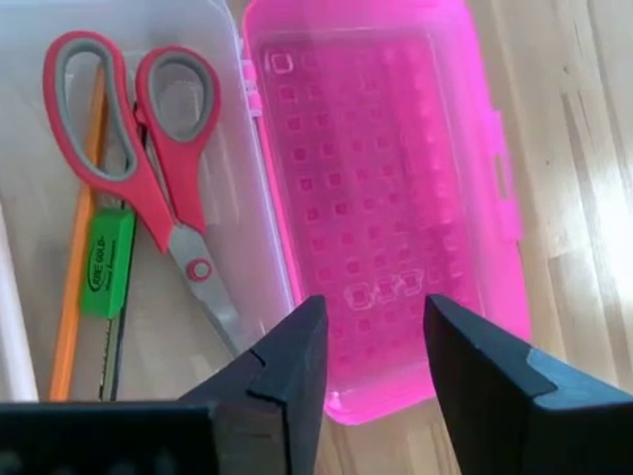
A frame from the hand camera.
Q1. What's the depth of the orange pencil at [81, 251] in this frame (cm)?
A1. 20.2 cm.

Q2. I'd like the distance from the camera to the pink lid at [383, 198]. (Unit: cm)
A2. 25.5 cm.

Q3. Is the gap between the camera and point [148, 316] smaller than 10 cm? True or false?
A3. False.

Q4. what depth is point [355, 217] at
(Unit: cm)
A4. 25.0 cm.

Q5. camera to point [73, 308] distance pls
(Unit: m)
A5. 0.203 m.

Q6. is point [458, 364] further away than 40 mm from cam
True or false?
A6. True.

